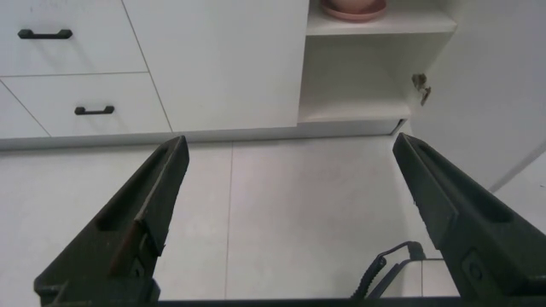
I want the one farther from the camera, the surface at (200, 162) or the surface at (455, 20).
1) the surface at (200, 162) 2) the surface at (455, 20)
=> 1) the surface at (200, 162)
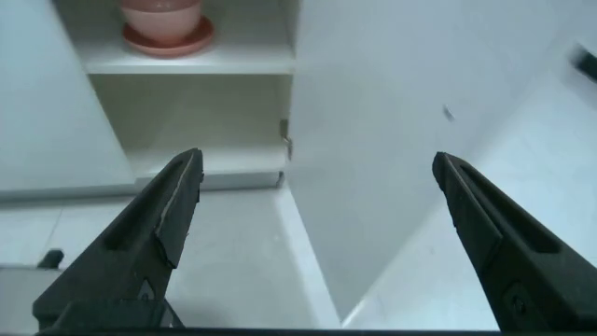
I want the one farther from the camera, the surface at (60, 106) or the surface at (121, 107).
1) the surface at (121, 107) 2) the surface at (60, 106)
=> 1) the surface at (121, 107)
